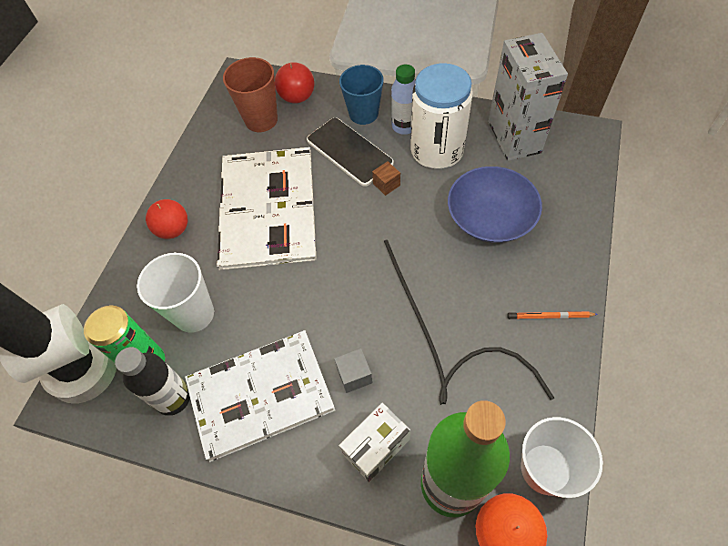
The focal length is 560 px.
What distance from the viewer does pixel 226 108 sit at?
1.027m

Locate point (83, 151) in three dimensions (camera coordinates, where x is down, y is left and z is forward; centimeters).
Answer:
(-44.5, 102.8, 205.4)

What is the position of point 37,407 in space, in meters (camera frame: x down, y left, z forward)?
(0.183, 0.445, 0.765)

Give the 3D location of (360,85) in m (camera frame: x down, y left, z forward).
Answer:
(-0.328, 0.006, 0.983)

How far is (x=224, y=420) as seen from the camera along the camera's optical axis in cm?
72.6

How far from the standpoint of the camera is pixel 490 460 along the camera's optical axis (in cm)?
48.3

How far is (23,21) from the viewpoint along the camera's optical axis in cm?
236.4

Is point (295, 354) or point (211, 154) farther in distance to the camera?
point (211, 154)

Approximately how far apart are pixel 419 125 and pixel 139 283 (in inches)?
18.36

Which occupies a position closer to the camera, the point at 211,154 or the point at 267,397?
the point at 267,397

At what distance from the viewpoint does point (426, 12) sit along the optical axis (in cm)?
163.1

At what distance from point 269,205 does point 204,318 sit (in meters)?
0.218

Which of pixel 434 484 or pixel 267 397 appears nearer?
pixel 434 484

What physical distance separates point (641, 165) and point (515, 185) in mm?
1255

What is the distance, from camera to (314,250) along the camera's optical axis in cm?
85.2

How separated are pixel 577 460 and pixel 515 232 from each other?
0.337 metres

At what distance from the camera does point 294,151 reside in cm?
95.2

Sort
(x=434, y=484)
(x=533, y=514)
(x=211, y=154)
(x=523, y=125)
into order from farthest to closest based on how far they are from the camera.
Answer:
(x=211, y=154) → (x=523, y=125) → (x=533, y=514) → (x=434, y=484)

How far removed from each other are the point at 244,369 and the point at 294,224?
0.804 feet

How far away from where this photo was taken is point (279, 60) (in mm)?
2241

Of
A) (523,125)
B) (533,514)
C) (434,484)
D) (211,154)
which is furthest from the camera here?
(211,154)

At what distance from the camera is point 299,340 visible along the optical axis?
77.6 cm

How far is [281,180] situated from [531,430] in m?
0.545
